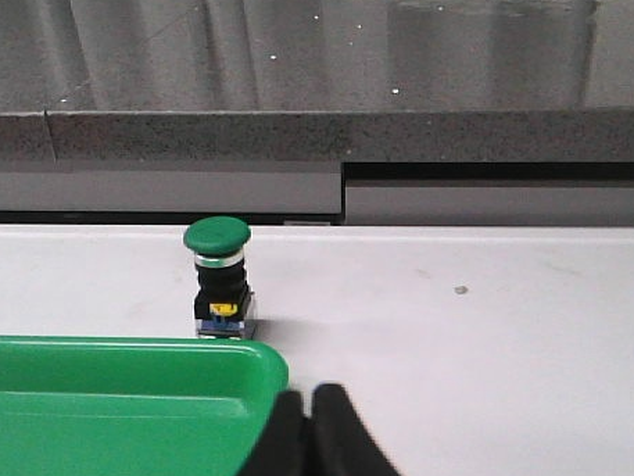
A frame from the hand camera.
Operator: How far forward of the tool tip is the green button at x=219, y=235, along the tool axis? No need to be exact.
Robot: 26 cm
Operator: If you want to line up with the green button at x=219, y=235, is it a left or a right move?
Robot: left
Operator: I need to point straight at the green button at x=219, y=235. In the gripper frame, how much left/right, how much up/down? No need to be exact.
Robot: 5 cm to the left and 5 cm down
